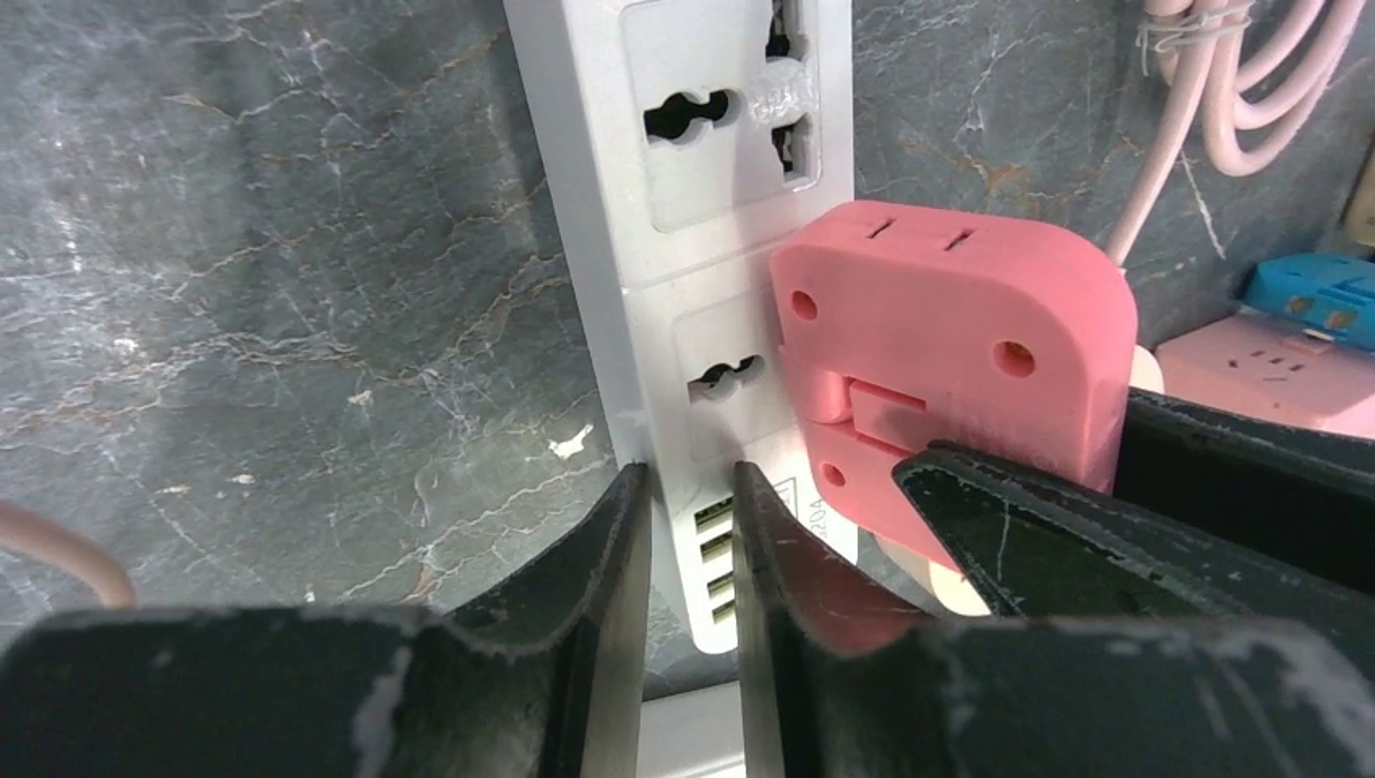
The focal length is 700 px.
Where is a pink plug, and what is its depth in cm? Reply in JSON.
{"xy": [957, 315], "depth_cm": 9.7}
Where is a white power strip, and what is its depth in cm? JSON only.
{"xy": [685, 89], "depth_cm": 10.7}
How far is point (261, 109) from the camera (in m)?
0.109
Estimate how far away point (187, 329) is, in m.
0.117
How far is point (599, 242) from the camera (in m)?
0.117
